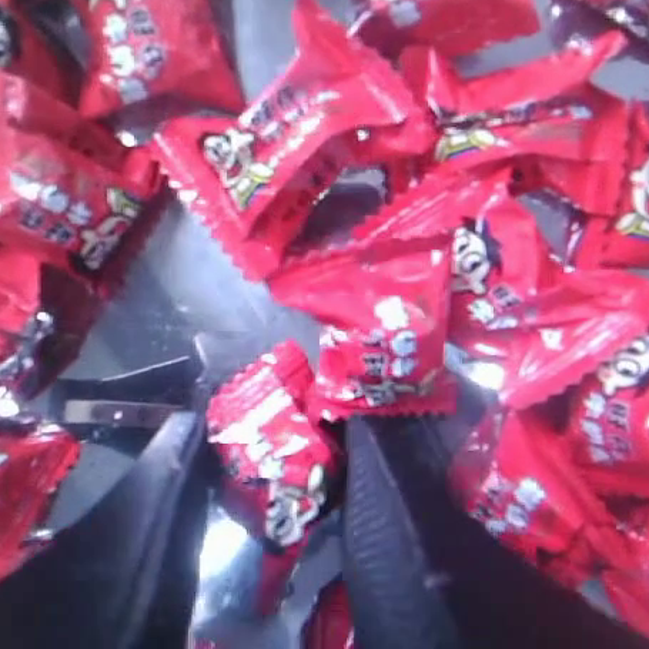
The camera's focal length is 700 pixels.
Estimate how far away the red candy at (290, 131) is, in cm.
11.2
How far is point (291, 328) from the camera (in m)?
0.134
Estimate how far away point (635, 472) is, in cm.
11.5
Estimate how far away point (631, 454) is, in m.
0.111
